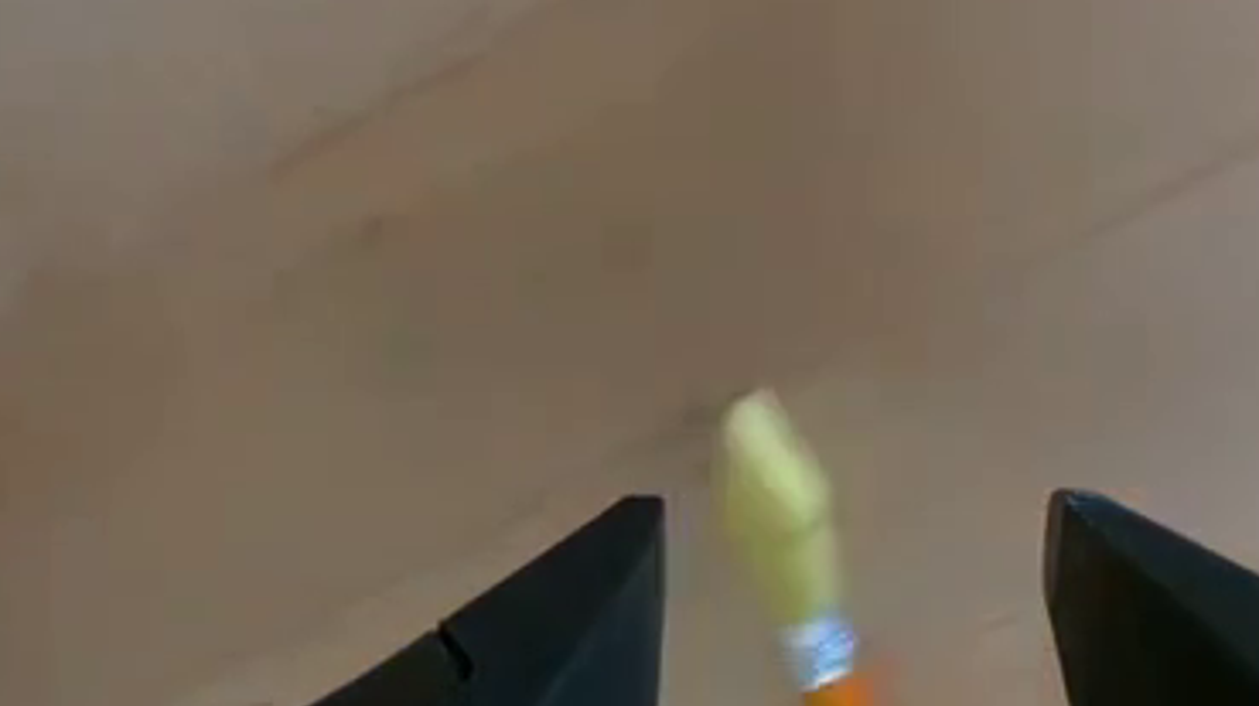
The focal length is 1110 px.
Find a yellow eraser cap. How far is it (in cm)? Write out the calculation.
Position in the image: (772, 475)
Opposite edges: (724, 513), (829, 502)
Size in pixels = √((829 − 724)² + (513 − 502)²) = 106 px
True size ≈ 1.3 cm
Distance = focal length × true size / size in pixels = 1110 × 1.3 / 106 = 13.6 cm
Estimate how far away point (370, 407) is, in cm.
13.1
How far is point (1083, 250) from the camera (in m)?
0.125
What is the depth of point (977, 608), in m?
0.140
